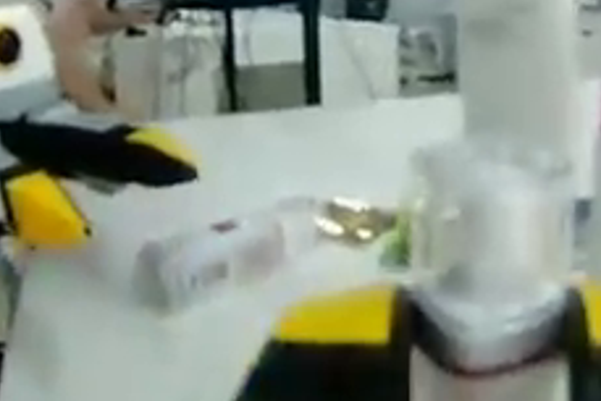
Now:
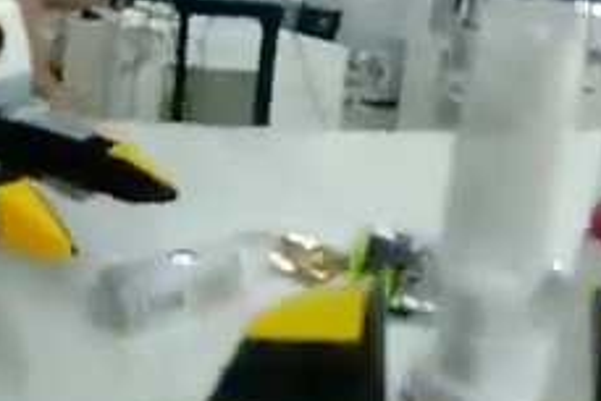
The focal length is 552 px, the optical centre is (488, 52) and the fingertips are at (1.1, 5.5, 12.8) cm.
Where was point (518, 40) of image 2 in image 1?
out of view
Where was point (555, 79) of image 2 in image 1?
out of view
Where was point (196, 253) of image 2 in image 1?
[237, 224]
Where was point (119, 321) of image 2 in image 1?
[161, 300]
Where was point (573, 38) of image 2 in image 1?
out of view
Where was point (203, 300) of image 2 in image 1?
[247, 269]
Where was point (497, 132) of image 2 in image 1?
[492, 40]
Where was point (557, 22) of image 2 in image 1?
out of view
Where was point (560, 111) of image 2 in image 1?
[557, 12]
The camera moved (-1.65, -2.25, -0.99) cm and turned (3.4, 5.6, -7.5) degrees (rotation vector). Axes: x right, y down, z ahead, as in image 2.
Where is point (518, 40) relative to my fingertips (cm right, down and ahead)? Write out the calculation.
Match in image 1: out of view, so can't triangulate
Depth ≈ 19.7 cm
Right of the camera = (x - centre x) · depth / focal length = (518 - 488) · 19.7 / 552 = 1.1 cm
Down from the camera = (y - centre y) · depth / focal length = (40 - 52) · 19.7 / 552 = -0.4 cm
Offset = (right, down, depth) - fingertips = (1.1, -0.4, 19.7) - (1.1, 5.5, 12.8) = (0.0, -5.9, 6.9) cm
If I closed now, would that point be between the fingertips? no
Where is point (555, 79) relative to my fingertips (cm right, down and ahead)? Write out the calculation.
Match in image 1: out of view, so can't triangulate
Depth ≈ 18.7 cm
Right of the camera = (x - centre x) · depth / focal length = (555 - 488) · 18.7 / 552 = 2.3 cm
Down from the camera = (y - centre y) · depth / focal length = (79 - 52) · 18.7 / 552 = 0.9 cm
Offset = (right, down, depth) - fingertips = (2.3, 0.9, 18.7) - (1.1, 5.5, 12.8) = (1.2, -4.6, 5.9) cm
If I closed now, would that point be between the fingertips? no
